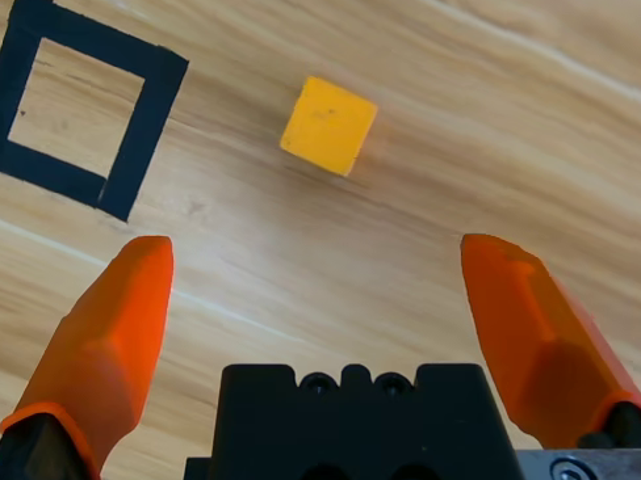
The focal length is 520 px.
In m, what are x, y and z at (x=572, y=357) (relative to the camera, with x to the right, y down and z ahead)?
(0.049, 0.023, 0.103)

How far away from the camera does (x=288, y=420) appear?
7.4 cm

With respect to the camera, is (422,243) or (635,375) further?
(635,375)

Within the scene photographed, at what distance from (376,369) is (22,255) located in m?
0.229

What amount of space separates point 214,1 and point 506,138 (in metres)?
0.188

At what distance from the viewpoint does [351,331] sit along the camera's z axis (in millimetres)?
326

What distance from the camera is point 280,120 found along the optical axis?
299mm

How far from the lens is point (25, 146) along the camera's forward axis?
291 mm

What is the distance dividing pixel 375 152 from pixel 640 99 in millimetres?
163

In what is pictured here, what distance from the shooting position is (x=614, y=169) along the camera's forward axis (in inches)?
12.58

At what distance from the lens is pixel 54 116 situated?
0.289 m

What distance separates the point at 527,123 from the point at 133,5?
0.240m

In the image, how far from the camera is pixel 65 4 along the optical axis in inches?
10.95

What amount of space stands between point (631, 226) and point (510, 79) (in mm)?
121

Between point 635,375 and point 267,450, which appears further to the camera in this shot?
point 635,375

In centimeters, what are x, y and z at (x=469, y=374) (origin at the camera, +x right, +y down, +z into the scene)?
(2.3, 2.1, 8.3)

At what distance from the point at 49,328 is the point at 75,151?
0.111m

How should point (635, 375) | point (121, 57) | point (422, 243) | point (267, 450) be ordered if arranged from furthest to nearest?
point (635, 375) → point (422, 243) → point (121, 57) → point (267, 450)

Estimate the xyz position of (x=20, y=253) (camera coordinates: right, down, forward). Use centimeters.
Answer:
(-18.2, 0.8, 30.2)

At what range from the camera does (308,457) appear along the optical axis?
0.228ft

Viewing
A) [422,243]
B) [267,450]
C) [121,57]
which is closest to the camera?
[267,450]

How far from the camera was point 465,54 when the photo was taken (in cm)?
30.0

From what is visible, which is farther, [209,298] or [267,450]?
[209,298]
